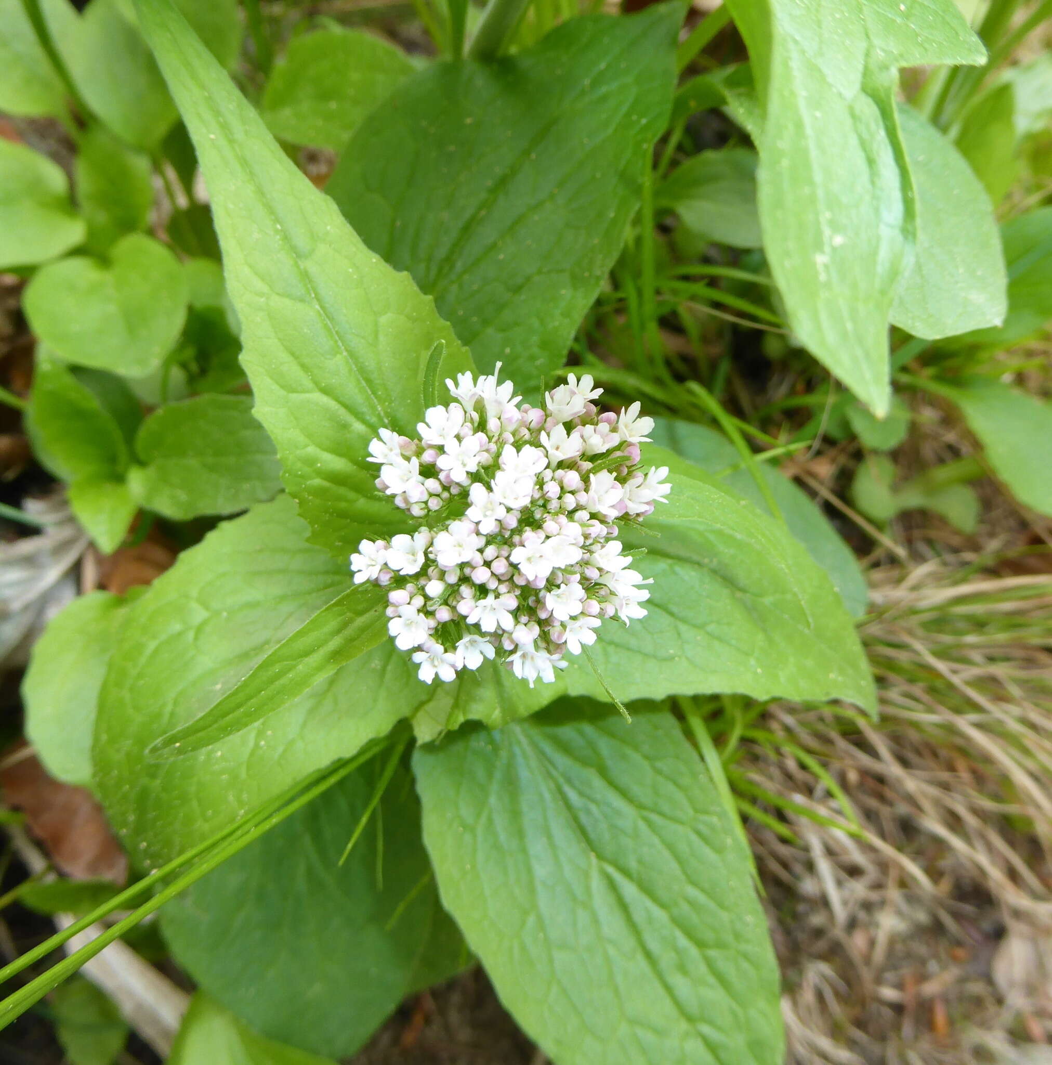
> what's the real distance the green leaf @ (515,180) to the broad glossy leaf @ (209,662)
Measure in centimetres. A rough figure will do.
Looks like 9 cm.
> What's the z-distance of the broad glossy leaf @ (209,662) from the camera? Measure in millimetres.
The depth is 160 mm.
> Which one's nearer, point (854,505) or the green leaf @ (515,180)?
Should be the green leaf @ (515,180).
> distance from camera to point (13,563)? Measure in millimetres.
About 213 mm.
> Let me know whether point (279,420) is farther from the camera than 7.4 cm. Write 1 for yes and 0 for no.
1
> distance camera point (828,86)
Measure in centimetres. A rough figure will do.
Maybe 12 cm.
